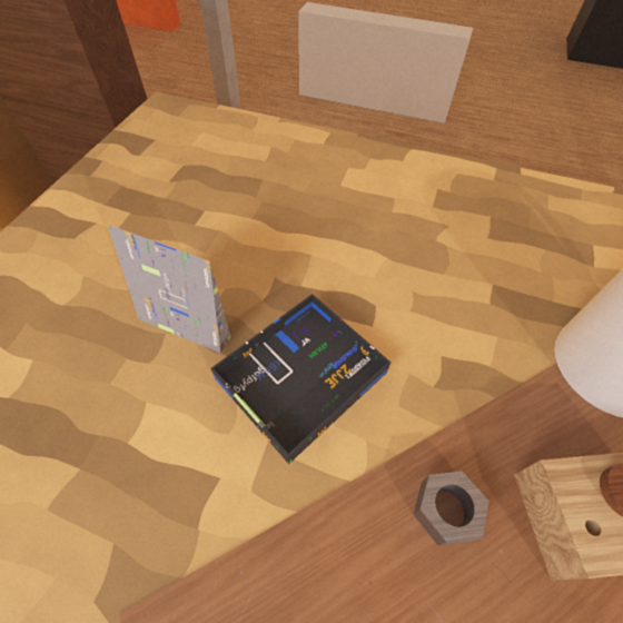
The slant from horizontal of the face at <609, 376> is 90 degrees.
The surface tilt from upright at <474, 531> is 90 degrees.
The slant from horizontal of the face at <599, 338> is 90 degrees.
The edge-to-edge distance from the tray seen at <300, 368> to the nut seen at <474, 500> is 7.1 centimeters.
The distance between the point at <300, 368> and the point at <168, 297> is 11.8 centimeters.
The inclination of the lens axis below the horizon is 55 degrees.
